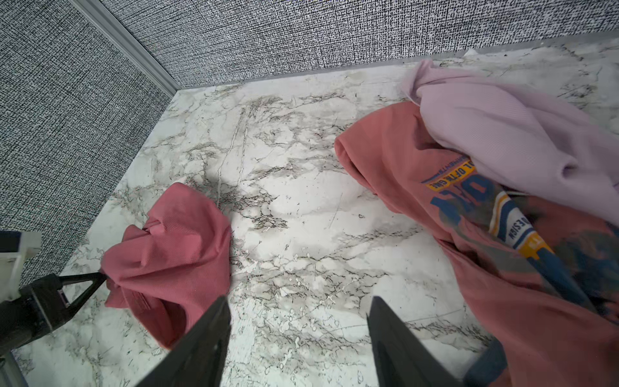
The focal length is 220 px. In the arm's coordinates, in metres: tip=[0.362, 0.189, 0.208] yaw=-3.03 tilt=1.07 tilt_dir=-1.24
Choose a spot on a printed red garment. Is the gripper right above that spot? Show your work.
Printed red garment: at (419, 187)
Spot straight below the gripper: (362, 321)
Offset right in the image ≈ 0.082 m
Offset up in the image ≈ 0.102 m
Image right, in the arm's axes = (cos(yaw), sin(yaw)) = (cos(-3.03), sin(-3.03)) = (-0.994, -0.111)
Image up, in the arm's axes = (-sin(yaw), cos(yaw)) = (0.111, -0.994)
Move = offset right × image right + offset up × image up = 0.082 × (-0.994, -0.111) + 0.102 × (0.111, -0.994) = (-0.070, -0.110) m
Target = tip + move = (0.362, 0.189) + (-0.070, -0.110) = (0.292, 0.079) m
Length of the move = √((-0.070)² + (-0.110)²) = 0.130 m
Lined up (within 0.02 m)? 0.130 ≥ 0.02, so no
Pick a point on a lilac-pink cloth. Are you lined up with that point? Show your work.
Lilac-pink cloth: at (502, 133)
Spot straight below the gripper: (362, 321)
Offset right in the image ≈ 0.139 m
Offset up in the image ≈ 0.109 m
Image right, in the arm's axes = (cos(yaw), sin(yaw)) = (cos(-3.03), sin(-3.03)) = (-0.994, -0.111)
Image up, in the arm's axes = (-sin(yaw), cos(yaw)) = (0.111, -0.994)
Move = offset right × image right + offset up × image up = 0.139 × (-0.994, -0.111) + 0.109 × (0.111, -0.994) = (-0.126, -0.124) m
Target = tip + move = (0.362, 0.189) + (-0.126, -0.124) = (0.236, 0.065) m
Length of the move = √((-0.126)² + (-0.124)²) = 0.177 m
Lined up (within 0.02 m)? 0.177 ≥ 0.02, so no
